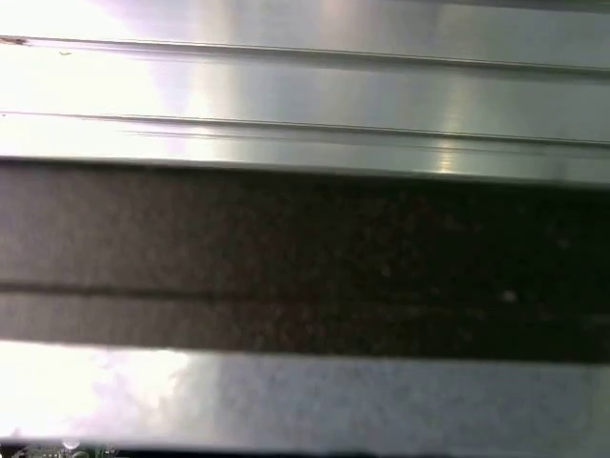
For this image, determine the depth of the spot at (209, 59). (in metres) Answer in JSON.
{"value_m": 0.201}

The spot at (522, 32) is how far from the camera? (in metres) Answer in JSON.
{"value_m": 0.199}

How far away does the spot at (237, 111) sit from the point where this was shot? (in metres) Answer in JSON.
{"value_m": 0.205}

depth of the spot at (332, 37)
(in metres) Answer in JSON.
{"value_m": 0.198}

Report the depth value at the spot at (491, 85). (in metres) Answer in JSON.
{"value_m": 0.207}

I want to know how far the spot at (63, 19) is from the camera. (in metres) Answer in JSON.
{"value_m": 0.197}

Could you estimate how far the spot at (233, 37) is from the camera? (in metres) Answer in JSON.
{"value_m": 0.197}

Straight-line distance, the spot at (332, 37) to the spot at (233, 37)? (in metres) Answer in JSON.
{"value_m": 0.052}

